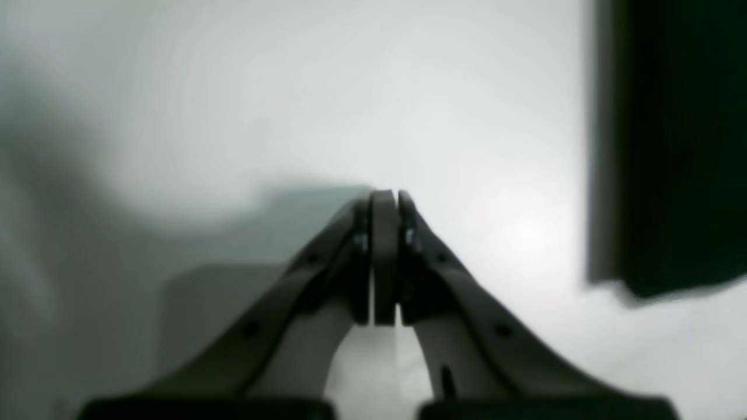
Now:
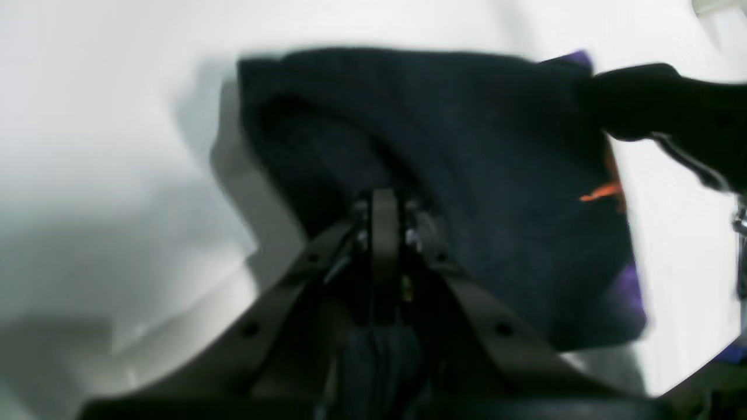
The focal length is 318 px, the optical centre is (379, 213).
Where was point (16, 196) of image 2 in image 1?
[310, 123]
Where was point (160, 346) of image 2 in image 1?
hidden
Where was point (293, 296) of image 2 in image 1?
on the gripper
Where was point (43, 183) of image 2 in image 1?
[328, 109]
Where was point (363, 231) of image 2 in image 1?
on the gripper
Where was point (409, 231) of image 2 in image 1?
on the gripper
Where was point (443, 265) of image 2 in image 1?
on the gripper
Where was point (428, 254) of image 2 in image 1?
on the gripper
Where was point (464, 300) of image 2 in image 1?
on the gripper
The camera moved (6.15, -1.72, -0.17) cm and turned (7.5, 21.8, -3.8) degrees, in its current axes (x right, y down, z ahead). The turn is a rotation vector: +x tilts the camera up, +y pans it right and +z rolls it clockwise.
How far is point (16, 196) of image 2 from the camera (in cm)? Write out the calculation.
Same point in image 1: (310, 123)
Lens distortion: too large to triangulate
Estimated depth ≈ 11.3 cm
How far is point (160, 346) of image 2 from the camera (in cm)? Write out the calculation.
Same point in image 1: hidden, so can't triangulate
Estimated depth ≈ 12.9 cm
